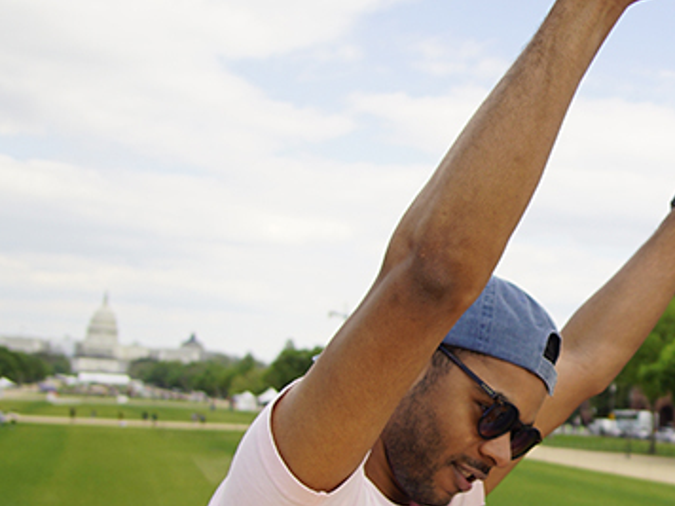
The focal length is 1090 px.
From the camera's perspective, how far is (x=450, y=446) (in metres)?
1.49

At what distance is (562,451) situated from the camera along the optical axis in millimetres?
54460

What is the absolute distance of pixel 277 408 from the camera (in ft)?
4.12

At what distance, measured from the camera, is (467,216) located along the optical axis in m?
1.08

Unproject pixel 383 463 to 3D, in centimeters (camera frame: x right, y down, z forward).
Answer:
(7, 30, 156)

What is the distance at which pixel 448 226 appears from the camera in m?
1.07

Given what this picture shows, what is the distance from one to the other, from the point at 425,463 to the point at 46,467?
32075mm

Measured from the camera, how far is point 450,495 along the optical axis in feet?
4.98

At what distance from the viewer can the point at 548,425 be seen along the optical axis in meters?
1.88

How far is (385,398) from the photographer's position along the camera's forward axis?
1161 mm

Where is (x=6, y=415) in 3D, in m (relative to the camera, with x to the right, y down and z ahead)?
(-17.03, 9.13, 65.85)

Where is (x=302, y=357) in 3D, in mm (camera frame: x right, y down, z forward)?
(-2032, 7443, 80170)

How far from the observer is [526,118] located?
1.10 m

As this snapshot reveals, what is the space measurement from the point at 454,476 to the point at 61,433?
2052 inches
